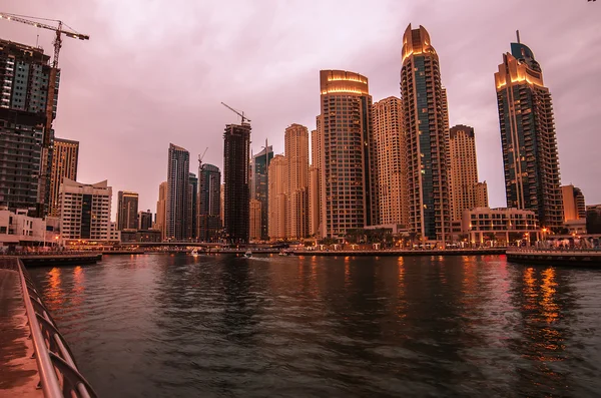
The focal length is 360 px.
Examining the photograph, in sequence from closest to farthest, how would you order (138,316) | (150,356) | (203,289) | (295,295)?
(150,356) → (138,316) → (295,295) → (203,289)

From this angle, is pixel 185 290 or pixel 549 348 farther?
pixel 185 290

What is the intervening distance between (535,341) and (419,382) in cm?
1220

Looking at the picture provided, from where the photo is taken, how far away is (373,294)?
158 ft

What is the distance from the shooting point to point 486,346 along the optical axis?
23.6m

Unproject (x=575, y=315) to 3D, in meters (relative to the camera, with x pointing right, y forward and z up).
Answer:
(24.96, 32.81, -10.55)

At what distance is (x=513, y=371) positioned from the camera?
62.8 ft

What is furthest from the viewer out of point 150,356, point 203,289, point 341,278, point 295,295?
point 341,278

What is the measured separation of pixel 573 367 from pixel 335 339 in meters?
13.7

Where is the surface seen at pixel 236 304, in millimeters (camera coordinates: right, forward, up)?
(-7314, 41562, -12095)

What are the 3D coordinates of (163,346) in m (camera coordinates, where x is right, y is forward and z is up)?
(-9.25, 24.45, -9.96)

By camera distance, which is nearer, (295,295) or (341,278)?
(295,295)

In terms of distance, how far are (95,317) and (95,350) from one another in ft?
40.4

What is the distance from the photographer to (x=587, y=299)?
135ft

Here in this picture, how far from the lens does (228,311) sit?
3719 centimetres

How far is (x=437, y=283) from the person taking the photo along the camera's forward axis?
59688 millimetres

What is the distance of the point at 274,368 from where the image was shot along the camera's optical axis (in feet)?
65.7

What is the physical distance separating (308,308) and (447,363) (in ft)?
63.0

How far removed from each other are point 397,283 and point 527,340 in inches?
1437

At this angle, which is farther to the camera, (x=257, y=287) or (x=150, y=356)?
(x=257, y=287)

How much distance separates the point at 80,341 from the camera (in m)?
25.4

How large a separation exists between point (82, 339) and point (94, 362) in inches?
244

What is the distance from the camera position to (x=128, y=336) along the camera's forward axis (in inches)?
1064
